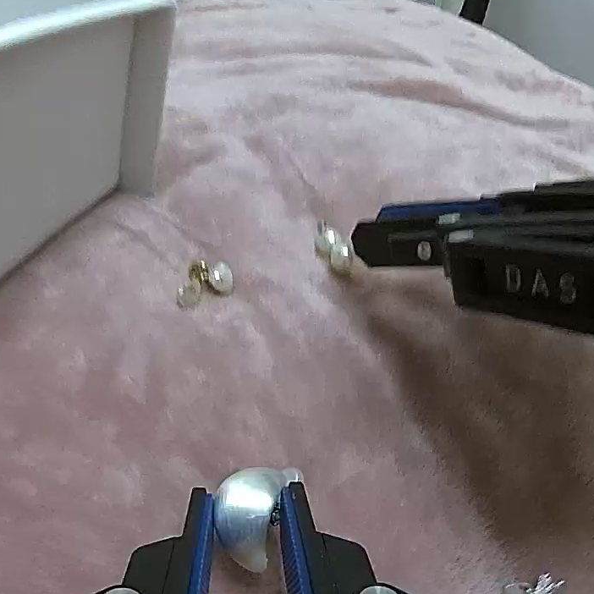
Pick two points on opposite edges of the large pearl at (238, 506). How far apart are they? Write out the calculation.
Actual size ≈ 1.4 cm
Opposite edges: (215, 497), (271, 520)
Size in pixels = √((271 − 215)² + (520 − 497)²) = 61 px
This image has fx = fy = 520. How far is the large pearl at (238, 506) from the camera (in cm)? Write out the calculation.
Depth = focal length × actual size / size in pixels = 520 × 1.4 / 61 = 11.9 cm
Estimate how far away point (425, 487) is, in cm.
15.3
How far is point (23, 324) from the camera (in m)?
0.171
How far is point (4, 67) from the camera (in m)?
0.122
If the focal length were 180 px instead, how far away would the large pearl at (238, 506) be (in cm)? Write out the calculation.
Depth = focal length × actual size / size in pixels = 180 × 1.4 / 61 = 4.1 cm
